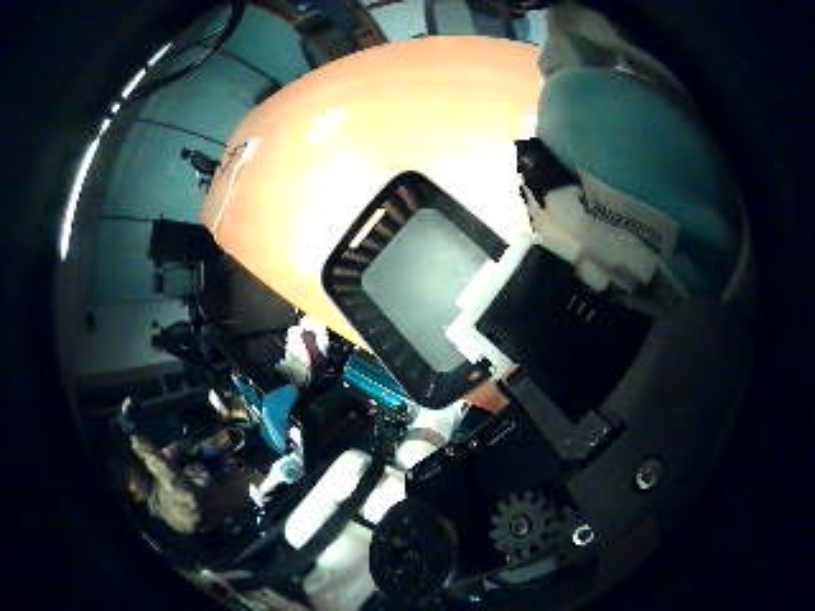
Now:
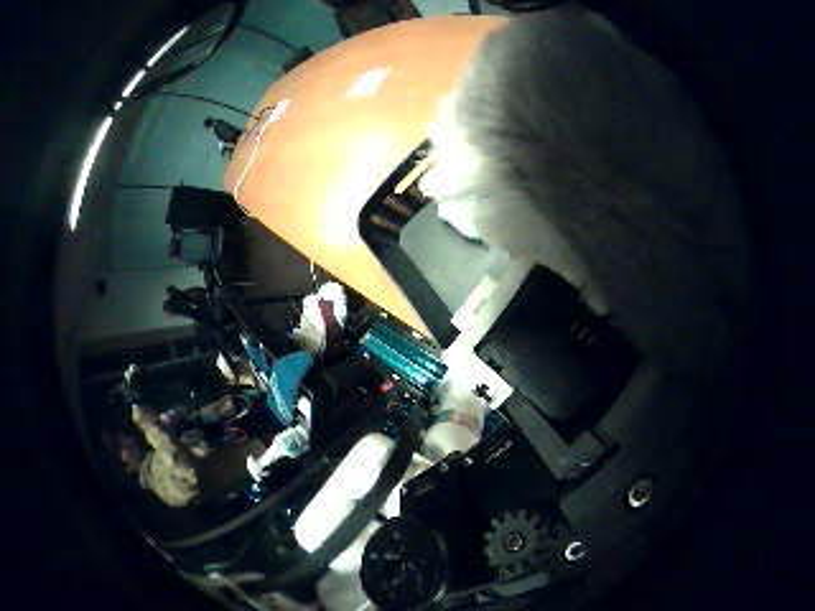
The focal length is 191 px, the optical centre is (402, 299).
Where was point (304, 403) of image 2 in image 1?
[295, 432]
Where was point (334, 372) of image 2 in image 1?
[320, 402]
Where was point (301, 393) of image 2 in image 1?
[292, 423]
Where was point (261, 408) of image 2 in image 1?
[256, 440]
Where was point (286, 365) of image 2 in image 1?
[275, 398]
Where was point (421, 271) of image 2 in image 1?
[383, 310]
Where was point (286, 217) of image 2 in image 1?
[263, 260]
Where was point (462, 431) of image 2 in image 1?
[425, 446]
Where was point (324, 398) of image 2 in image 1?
[313, 426]
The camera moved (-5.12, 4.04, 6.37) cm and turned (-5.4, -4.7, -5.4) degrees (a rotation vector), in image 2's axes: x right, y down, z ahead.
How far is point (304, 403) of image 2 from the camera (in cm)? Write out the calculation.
Match in image 1: (295, 432)
Lens distortion: too large to triangulate
Depth ~ 51.6 cm
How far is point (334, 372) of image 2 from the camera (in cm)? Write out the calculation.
Match in image 1: (320, 402)
Lens distortion: too large to triangulate
Depth ~ 58.2 cm
